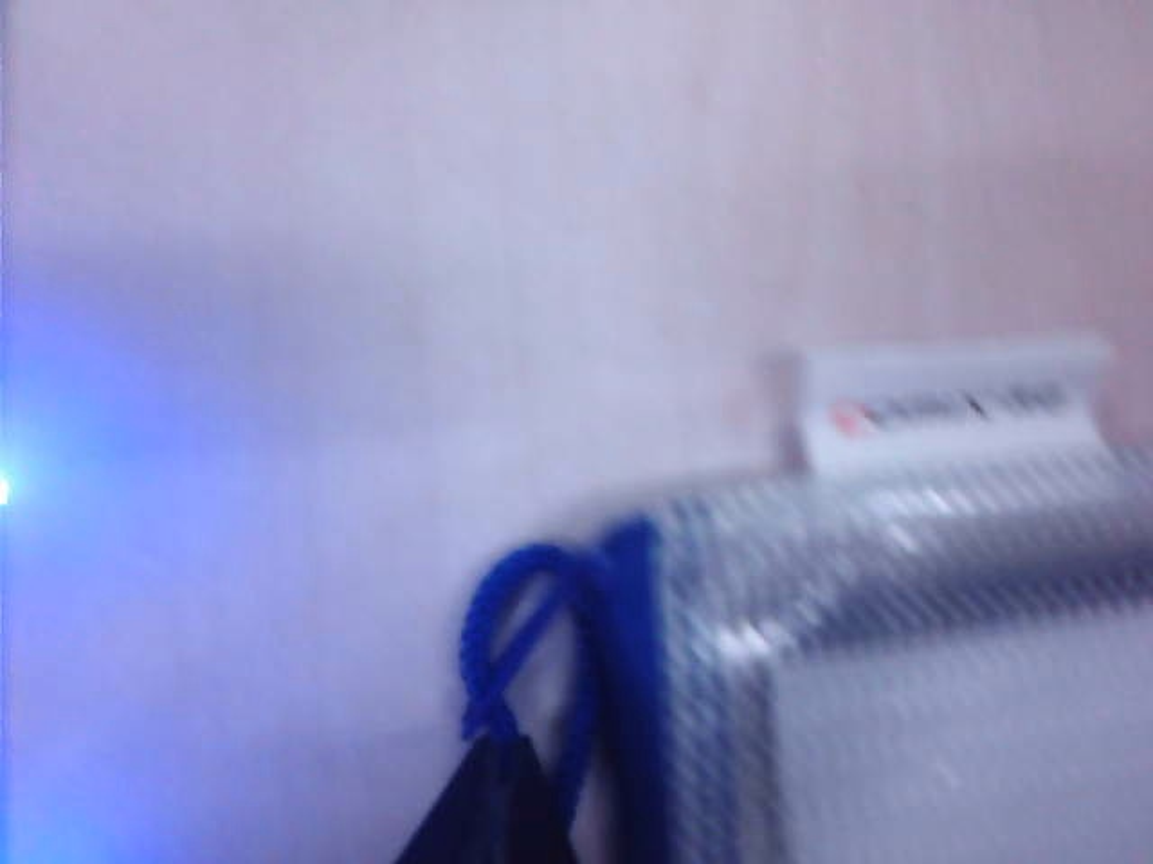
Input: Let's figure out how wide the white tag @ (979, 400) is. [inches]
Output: 0.6 inches.
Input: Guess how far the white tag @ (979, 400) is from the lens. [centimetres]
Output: 11.4 centimetres.
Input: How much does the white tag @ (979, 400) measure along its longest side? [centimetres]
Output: 4.2 centimetres.
